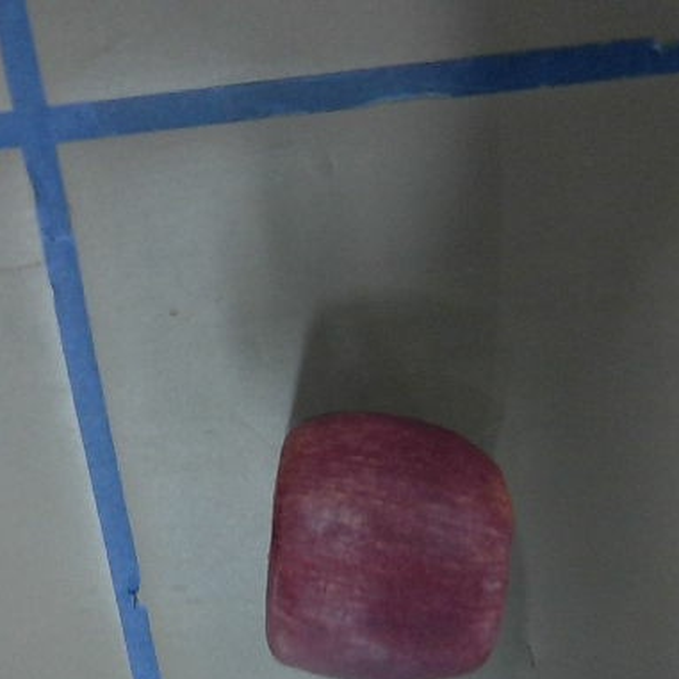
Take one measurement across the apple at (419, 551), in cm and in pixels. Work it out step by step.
Physical size: about 6.2 cm
Edge pixels: (270, 540), (507, 559)
Apparent size = sqrt((507 - 270)^2 + (559 - 540)^2) = 238 px
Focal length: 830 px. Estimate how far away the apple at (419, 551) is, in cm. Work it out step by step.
Distance = focal length * physical size / apparent size = 830 * 6.2 / 238 = 21.6 cm
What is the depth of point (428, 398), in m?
0.262
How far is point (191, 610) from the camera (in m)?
0.291
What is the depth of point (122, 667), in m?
0.300
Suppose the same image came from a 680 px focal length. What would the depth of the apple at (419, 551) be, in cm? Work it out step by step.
Distance = focal length * physical size / apparent size = 680 * 6.2 / 238 = 17.7 cm
